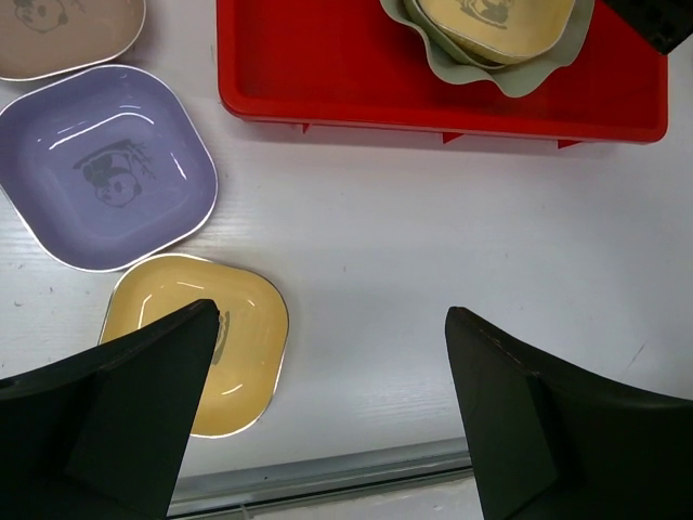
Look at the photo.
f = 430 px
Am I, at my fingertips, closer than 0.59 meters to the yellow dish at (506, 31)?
yes
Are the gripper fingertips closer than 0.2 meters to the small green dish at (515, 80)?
no
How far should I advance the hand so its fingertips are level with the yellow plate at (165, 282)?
0.133 meters
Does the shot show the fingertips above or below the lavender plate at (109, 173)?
below
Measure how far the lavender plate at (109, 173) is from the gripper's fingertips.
0.293 meters
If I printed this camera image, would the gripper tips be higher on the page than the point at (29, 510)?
yes
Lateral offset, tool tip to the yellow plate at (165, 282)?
0.149 meters to the left
